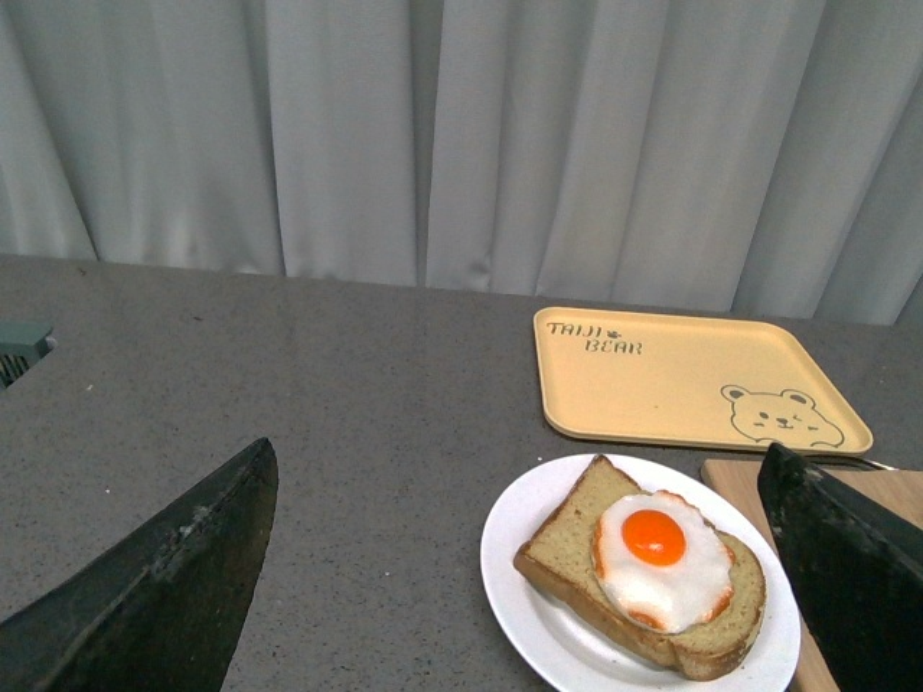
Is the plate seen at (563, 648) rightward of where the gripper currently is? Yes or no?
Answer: Yes.
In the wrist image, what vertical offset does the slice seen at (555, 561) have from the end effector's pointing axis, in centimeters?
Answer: 21.6 centimetres down.
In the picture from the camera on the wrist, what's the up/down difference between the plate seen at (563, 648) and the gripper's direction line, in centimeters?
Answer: 24.7 centimetres down.
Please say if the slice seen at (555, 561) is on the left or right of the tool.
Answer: Right.
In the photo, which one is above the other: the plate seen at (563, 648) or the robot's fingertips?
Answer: The robot's fingertips.
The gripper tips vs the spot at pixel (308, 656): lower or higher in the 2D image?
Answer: Higher.
